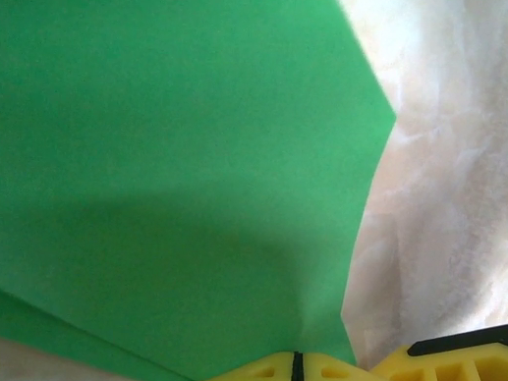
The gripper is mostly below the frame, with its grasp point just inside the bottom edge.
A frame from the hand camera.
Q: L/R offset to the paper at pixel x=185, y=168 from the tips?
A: 0.018 m left, roughly.
